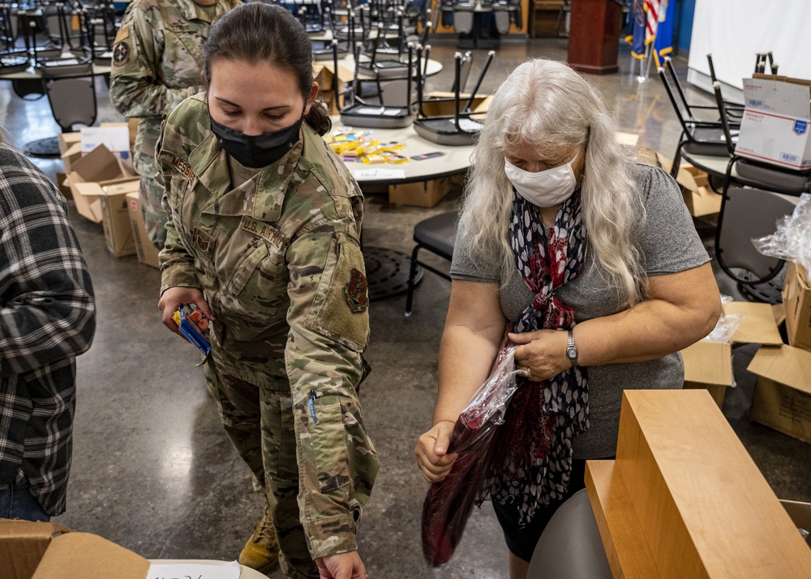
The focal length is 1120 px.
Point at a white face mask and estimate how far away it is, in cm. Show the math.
Position in the image: (543, 183)
Endpoints: (509, 181), (577, 186)
Size in pixels = √((577 - 509)² + (186 - 181)²) = 68 px
Physical size ≈ 12.6 cm
Distance = focal length × physical size / size in pixels = 1120 × 12.6 / 68 = 207.5 cm
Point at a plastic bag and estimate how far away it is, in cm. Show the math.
Position in the image: (468, 463)
Endpoints: (429, 563), (512, 343)
Size in pixels = √((512 - 429)² + (563 - 343)²) = 235 px
Physical size ≈ 44.9 cm
Distance = focal length × physical size / size in pixels = 1120 × 44.9 / 235 = 214.0 cm
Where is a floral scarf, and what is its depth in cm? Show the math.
Position in the image: (559, 394)
Endpoints: (525, 523), (567, 199)
Size in pixels = √((567 - 525)² + (523 - 199)²) = 327 px
Physical size ≈ 63.0 cm
Distance = focal length × physical size / size in pixels = 1120 × 63.0 / 327 = 215.8 cm
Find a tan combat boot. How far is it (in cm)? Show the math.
Position in the image: (261, 546)
Endpoints: (257, 570), (267, 505)
Size in pixels = √((267 - 257)² + (570 - 505)²) = 66 px
Physical size ≈ 16.3 cm
Distance = focal length × physical size / size in pixels = 1120 × 16.3 / 66 = 276.6 cm
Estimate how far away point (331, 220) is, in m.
1.982
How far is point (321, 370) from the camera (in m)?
1.876
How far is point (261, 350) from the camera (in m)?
2.269
